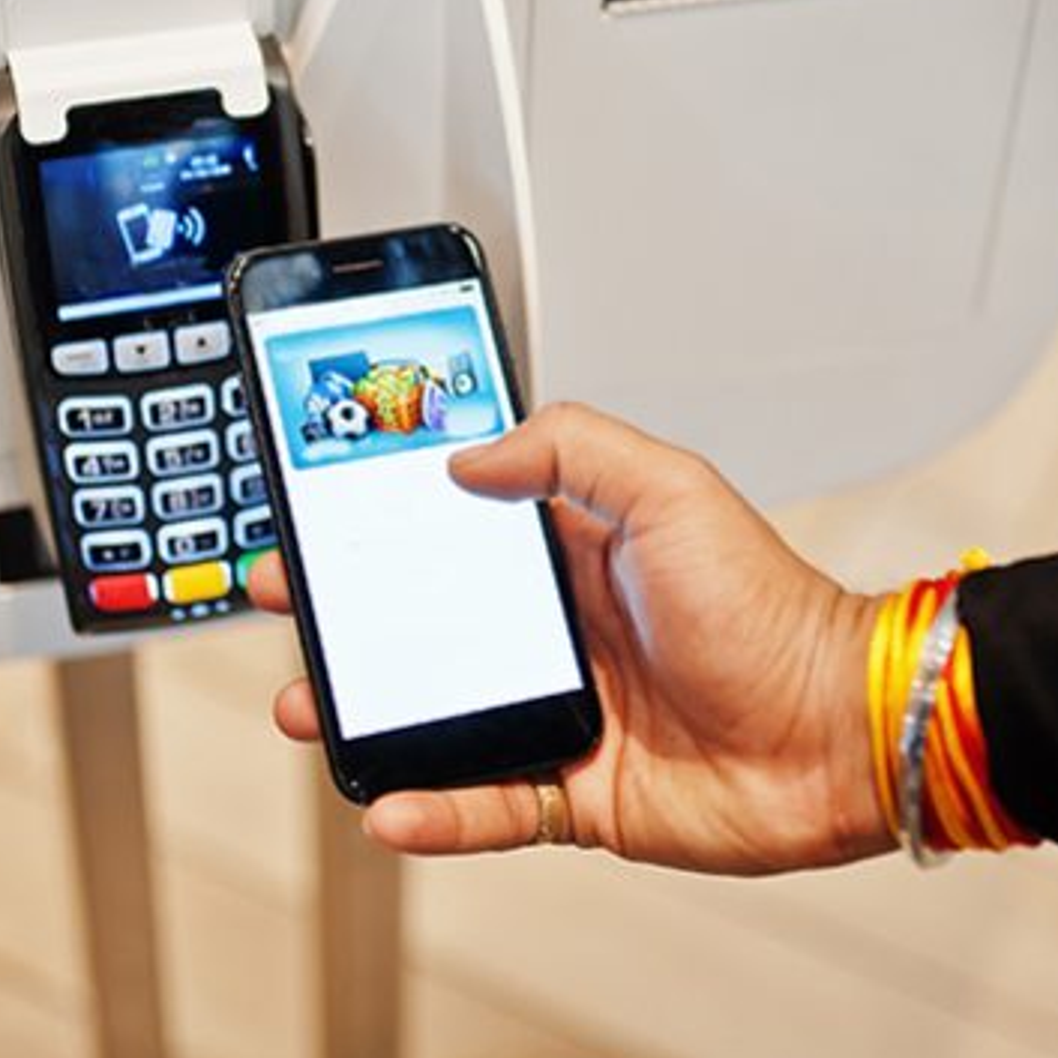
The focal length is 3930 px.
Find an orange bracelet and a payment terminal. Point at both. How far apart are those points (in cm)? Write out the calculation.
Orange bracelet: at (933, 726), depth ≈ 100.8 cm
Payment terminal: at (145, 334), depth ≈ 94.8 cm
Difference in the image plane ≈ 22.0 cm
Depth difference = 100.8 - 94.8 = 6.0 cm
Straight-line distance = √(difference in the image plane² + depth difference²) = √(22.0² + 6.0²) = 22.8 cm
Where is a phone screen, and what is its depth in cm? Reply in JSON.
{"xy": [400, 505], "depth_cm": 97.3}
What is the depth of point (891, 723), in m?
1.011
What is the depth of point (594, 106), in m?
0.990
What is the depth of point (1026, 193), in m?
1.058
